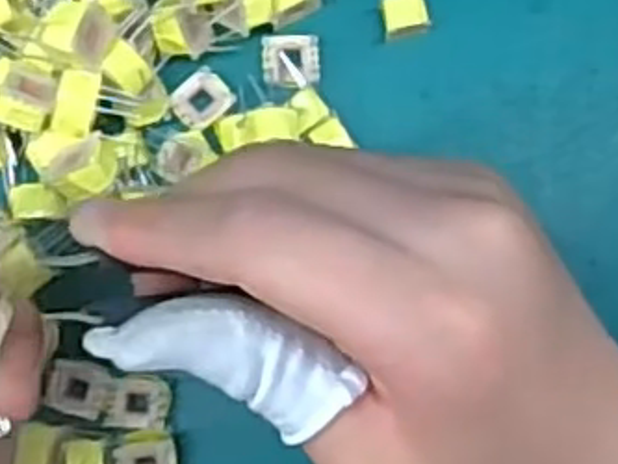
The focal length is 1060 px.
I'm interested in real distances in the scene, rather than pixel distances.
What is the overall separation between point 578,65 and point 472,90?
34 millimetres

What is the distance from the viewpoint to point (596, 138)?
0.32m

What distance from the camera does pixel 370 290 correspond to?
193mm

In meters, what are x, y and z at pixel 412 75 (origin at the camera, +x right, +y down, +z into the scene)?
(0.032, -0.048, 0.321)

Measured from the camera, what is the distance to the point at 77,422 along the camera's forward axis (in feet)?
1.02

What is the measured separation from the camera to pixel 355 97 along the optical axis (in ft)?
1.05

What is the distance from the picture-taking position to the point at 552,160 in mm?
318

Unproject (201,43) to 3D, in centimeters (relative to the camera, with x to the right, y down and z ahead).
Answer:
(-3.0, -5.5, 31.0)

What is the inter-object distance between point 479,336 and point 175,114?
0.15 metres

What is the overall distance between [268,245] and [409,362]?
1.33 inches

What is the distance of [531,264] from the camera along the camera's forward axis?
207mm

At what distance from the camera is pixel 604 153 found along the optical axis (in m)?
0.32

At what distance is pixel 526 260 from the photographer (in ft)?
0.68

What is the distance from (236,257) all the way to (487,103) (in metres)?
0.14

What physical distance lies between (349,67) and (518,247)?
0.423 ft

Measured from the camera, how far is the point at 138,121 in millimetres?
309

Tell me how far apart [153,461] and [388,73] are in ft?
0.43

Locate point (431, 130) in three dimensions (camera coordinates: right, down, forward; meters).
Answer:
(0.038, -0.031, 0.319)
